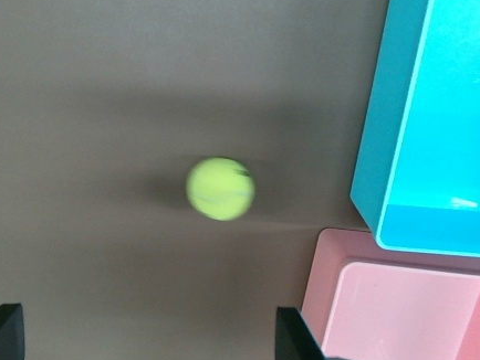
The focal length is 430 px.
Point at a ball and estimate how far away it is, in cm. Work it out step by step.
Pixel: (220, 189)
Edges: (186, 188), (254, 188)
Size in pixels = 254 - 186 = 68 px
Actual size ≈ 7.5 cm
Distance = focal length × actual size / size in pixels = 430 × 7.5 / 68 = 47.4 cm
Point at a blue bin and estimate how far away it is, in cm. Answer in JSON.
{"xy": [378, 149], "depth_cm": 43.2}
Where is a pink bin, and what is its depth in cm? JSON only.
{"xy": [323, 282], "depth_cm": 47.9}
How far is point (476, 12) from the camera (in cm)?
44.2
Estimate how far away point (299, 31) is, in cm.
45.2
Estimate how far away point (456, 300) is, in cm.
54.4
